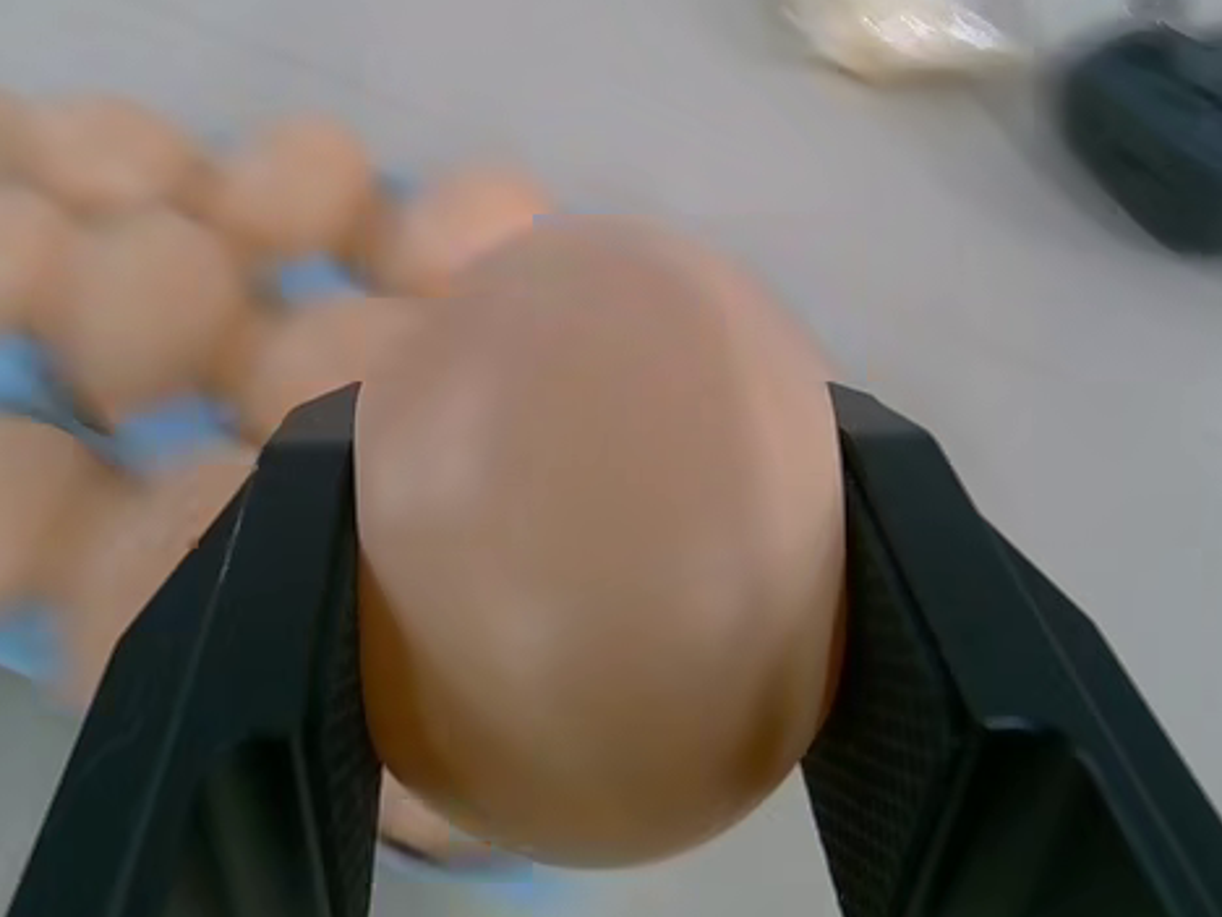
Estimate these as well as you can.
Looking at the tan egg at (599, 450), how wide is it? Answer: Roughly 3.2 centimetres.
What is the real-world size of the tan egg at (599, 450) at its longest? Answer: Roughly 4.6 centimetres.
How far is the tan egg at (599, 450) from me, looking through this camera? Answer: Roughly 6.7 centimetres.
